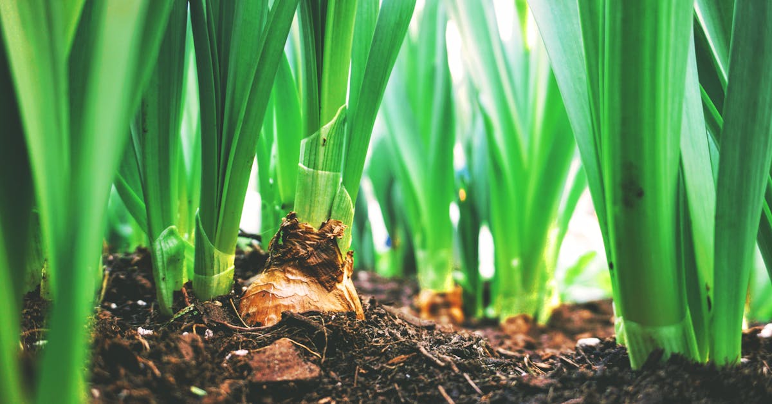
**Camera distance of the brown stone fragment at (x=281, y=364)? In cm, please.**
Approximately 20.3 centimetres

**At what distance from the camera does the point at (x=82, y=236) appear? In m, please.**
Approximately 0.139 metres

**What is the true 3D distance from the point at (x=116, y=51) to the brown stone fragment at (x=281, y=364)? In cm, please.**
Approximately 11.3 centimetres

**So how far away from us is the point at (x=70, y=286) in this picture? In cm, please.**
Approximately 13.9 centimetres

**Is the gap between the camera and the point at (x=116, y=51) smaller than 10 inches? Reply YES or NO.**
YES

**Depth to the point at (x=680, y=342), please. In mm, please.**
Approximately 203 millimetres

